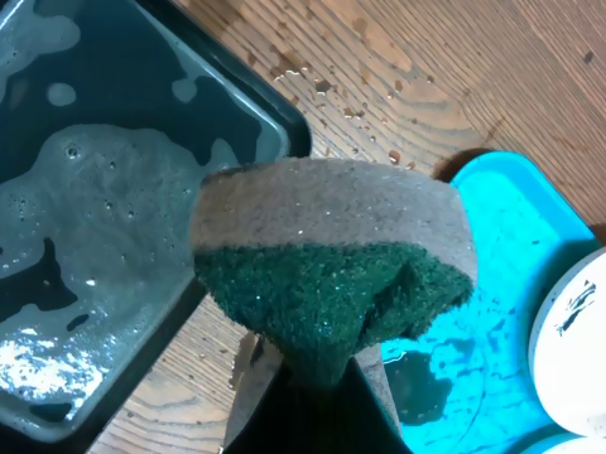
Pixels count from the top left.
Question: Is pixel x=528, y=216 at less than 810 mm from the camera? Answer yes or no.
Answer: yes

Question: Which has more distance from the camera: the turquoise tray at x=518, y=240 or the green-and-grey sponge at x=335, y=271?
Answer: the turquoise tray

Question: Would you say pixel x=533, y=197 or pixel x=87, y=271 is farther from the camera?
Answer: pixel x=533, y=197

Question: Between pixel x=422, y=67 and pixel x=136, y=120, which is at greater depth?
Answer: pixel x=422, y=67

